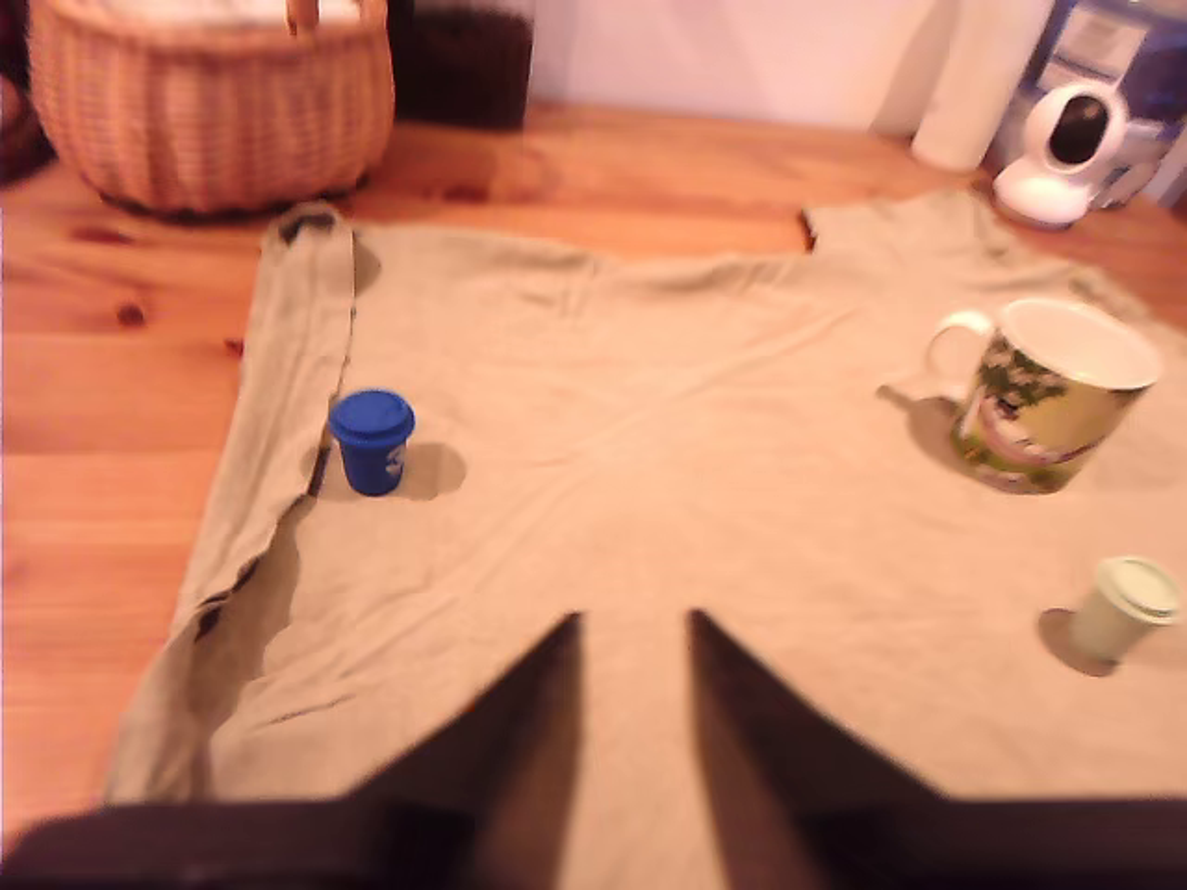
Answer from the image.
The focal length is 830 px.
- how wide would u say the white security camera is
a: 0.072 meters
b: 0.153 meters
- a: 0.072 meters
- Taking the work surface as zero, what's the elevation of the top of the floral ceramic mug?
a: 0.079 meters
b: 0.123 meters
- a: 0.079 meters
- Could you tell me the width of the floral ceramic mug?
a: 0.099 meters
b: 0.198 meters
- a: 0.099 meters
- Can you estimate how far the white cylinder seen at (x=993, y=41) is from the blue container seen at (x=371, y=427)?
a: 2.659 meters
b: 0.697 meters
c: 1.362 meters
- b: 0.697 meters
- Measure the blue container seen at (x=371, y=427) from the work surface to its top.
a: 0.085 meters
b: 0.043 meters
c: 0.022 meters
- b: 0.043 meters
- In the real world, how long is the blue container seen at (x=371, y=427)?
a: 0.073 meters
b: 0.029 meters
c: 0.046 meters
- c: 0.046 meters
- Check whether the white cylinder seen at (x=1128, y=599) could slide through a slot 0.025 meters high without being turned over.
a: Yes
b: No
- b: No
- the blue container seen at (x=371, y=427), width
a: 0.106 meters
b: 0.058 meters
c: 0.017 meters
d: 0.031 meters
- d: 0.031 meters
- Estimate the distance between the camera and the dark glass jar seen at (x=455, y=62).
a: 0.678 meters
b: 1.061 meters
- a: 0.678 meters
